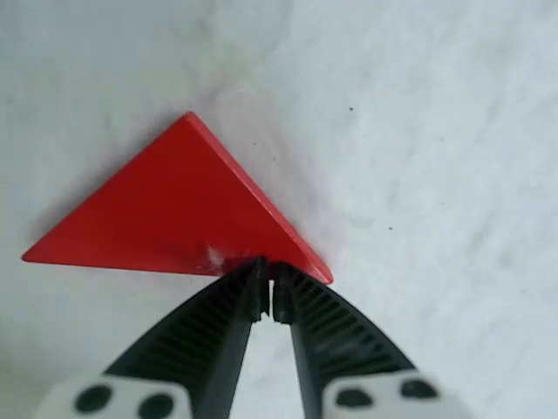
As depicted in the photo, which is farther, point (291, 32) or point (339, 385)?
point (291, 32)

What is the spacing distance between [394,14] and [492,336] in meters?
0.114

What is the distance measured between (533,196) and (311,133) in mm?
74

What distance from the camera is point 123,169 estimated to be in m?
0.108

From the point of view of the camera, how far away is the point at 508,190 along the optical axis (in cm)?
12.6

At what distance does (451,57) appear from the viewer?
0.112 metres

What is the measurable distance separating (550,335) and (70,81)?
0.592 ft

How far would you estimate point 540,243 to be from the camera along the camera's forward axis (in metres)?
0.132

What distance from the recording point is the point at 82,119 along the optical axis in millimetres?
114

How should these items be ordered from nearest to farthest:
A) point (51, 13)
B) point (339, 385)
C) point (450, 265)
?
point (339, 385), point (51, 13), point (450, 265)

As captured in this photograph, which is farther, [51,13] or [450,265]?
[450,265]

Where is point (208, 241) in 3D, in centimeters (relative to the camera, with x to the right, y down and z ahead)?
(-1.9, 1.1, 11.8)

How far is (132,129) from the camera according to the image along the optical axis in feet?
0.378

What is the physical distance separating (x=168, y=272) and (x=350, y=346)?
0.198ft

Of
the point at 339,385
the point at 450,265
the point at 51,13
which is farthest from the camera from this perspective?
the point at 450,265

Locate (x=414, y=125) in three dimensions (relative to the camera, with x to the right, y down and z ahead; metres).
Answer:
(0.042, -0.023, 0.118)

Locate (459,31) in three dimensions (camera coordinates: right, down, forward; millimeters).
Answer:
(52, -48, 110)

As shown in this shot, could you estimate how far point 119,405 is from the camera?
0.068 meters

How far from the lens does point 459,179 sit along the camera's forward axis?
124mm

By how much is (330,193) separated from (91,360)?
0.102 meters

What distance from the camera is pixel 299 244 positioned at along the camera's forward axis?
0.399 ft

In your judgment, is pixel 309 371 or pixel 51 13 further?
pixel 51 13
